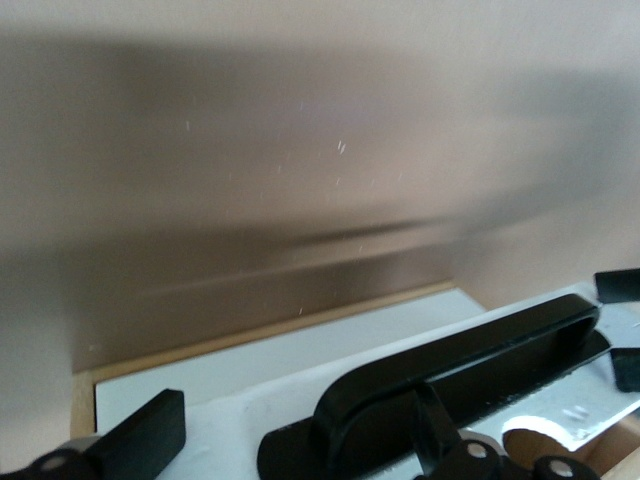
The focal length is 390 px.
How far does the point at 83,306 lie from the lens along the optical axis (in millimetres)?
231

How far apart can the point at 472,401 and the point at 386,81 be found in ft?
0.655

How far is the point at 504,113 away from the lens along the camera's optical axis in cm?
32.9

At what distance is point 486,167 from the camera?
0.353m

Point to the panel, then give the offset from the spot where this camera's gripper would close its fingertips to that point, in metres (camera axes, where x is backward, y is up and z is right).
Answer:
[225, 414], offset (0.011, -0.005, -0.028)

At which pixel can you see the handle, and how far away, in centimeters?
(460, 350), 15.1 centimeters

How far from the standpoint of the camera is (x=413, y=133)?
29.1 cm

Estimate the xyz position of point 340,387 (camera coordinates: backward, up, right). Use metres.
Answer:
(-0.136, -0.050, 0.006)

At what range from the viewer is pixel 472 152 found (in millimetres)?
333

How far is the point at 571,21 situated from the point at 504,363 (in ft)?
0.979

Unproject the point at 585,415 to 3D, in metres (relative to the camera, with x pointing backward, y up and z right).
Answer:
(-0.178, -0.079, 0.121)

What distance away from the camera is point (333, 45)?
226 mm

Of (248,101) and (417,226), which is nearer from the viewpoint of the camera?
(248,101)

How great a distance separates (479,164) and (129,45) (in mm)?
286

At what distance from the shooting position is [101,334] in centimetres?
24.6

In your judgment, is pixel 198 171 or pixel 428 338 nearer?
pixel 428 338

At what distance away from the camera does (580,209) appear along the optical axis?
0.488m

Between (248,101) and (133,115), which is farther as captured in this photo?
(248,101)

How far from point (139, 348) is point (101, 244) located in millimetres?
87
